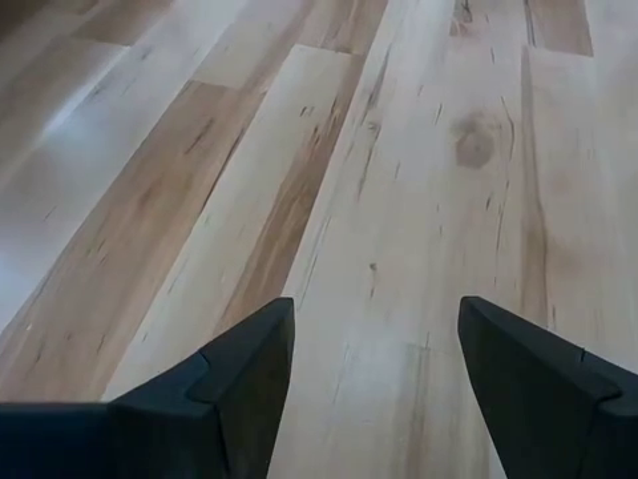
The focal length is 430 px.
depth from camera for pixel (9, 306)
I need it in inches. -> Its depth is about 6.2 inches.
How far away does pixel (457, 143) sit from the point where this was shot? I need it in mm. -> Roughly 206 millimeters from the viewpoint.
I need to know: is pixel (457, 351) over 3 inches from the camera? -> Yes.
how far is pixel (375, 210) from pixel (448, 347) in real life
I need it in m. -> Roughly 0.064 meters in a straight line.
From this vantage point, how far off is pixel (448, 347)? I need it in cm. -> It's about 14.7 centimeters away.
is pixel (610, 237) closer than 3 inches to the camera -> No.
